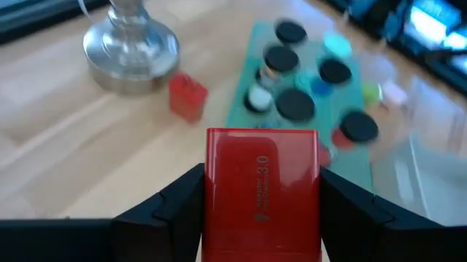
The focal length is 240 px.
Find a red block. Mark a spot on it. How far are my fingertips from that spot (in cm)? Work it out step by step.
Where the fingertips would meet: pixel (257, 174), depth ≈ 11.0 cm
Red block: pixel (263, 175), depth ≈ 8.8 cm
Forward = object depth - fingertip depth = 8.8 - 11.0 = -2.2 cm
Right of the fingertips ≈ 0.0 cm
Down from the fingertips ≈ -0.4 cm
Total distance = √(forward² + right² + down²) = √((-2.2)² + 0.0² + (-0.4)²) = 2.2 cm
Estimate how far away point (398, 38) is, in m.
0.548
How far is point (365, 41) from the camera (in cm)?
54.9
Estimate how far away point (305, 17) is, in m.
0.533
